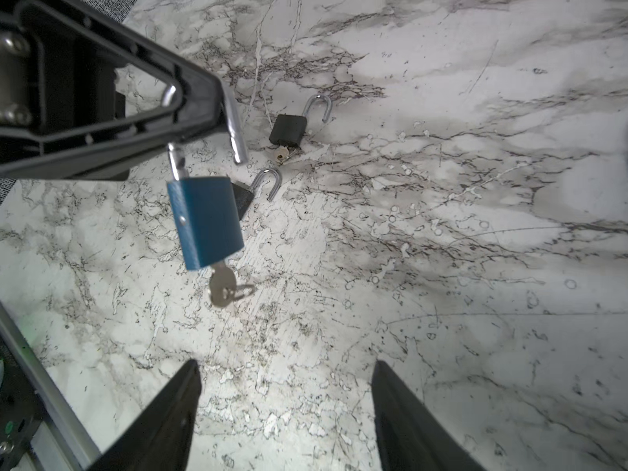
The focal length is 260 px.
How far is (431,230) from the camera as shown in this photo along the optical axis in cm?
20.5

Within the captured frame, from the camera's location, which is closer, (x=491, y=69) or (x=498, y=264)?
(x=498, y=264)

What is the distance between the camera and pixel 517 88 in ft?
0.721

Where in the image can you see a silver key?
[222, 287]

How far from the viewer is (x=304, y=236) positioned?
23.0 cm

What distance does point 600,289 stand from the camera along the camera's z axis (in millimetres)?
172

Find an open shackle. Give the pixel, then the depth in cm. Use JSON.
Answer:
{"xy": [307, 105], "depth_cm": 26.4}

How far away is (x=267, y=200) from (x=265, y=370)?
0.452 ft

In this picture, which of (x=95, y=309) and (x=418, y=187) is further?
(x=95, y=309)

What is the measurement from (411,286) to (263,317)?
0.117 metres

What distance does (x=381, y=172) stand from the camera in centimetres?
22.9

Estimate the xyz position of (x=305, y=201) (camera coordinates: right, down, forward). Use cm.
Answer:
(-0.9, -2.9, 23.9)

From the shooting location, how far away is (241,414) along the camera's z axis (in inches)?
7.89

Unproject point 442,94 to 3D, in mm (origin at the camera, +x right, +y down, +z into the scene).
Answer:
(109, -114, 236)

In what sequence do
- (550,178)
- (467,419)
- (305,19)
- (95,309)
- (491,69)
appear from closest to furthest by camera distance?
(467,419) → (550,178) → (491,69) → (95,309) → (305,19)

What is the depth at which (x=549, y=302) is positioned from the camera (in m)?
0.176

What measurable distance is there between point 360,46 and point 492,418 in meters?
0.311

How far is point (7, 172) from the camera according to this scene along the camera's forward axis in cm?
7.9

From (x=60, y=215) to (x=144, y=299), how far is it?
221 mm
